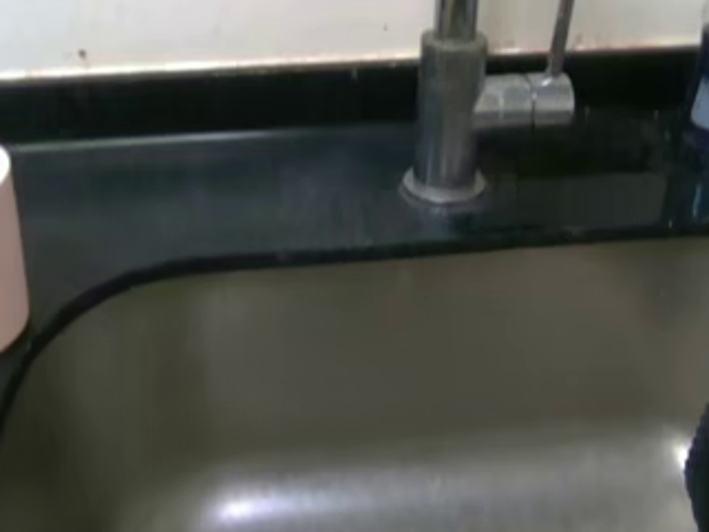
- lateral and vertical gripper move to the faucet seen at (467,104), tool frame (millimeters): 67 right / 87 down
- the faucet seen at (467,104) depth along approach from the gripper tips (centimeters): 31
